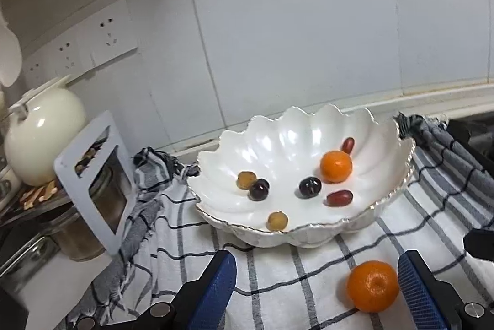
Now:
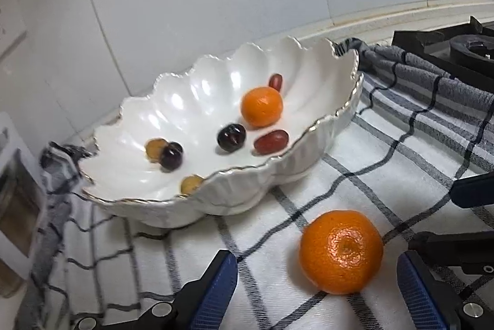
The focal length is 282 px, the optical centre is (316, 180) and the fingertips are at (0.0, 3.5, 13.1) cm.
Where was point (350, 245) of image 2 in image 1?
[379, 283]
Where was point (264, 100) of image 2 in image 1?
[339, 164]
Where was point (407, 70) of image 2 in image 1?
[452, 156]
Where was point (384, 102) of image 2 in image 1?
[428, 181]
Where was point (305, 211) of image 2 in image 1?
[354, 254]
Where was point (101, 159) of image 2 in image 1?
[202, 179]
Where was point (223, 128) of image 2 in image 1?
[305, 179]
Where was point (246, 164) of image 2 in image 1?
[325, 219]
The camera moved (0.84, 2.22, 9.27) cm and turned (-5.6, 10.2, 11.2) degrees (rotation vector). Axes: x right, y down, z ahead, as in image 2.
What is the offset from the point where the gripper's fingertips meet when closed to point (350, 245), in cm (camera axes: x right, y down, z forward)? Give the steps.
Same point in image 1: (379, 283)
Lens distortion: small
Without the rotation = (379, 283) rotated by (5.6, -10.2, -11.2) degrees = (342, 242)
Disparity in x = 342 - 350 = -8 px, too small to triangulate
Depth by eye: about 13.9 cm
Right of the camera = (x - centre x) * depth / focal length = (350 - 316) * 13.9 / 282 = 1.7 cm
Down from the camera = (y - centre y) * depth / focal length = (245 - 180) * 13.9 / 282 = 3.2 cm
Offset = (right, down, depth) - fingertips = (1.7, 3.2, 13.9) - (0.0, 3.5, 13.1) = (1.7, -0.3, 0.8) cm
Between the fingers? maybe
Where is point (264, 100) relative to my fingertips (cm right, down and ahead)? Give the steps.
Same point in image 1: (339, 164)
Lens distortion: small
Without the rotation = (339, 164) rotated by (5.6, -10.2, -11.2) degrees = (283, 137)
Disparity in y = 137 - 100 = 37 px
Pixels from centre = 137 - 180 = -43 px
Depth = (focal length * move down - pixels from centre * move ahead) / disparity = (282 * 2.22 - (-43) * 9.27) / 37 = (626.04 - (-398.61)) / 37 = 1024.65 / 37 = 27.7 cm
Right of the camera: about -5.3 cm
Down from the camera: about -8.2 cm
Offset = (right, down, depth) - fingertips = (-5.3, -8.2, 27.7) - (0.0, 3.5, 13.1) = (-5.3, -11.7, 14.6) cm
Between the fingers? no
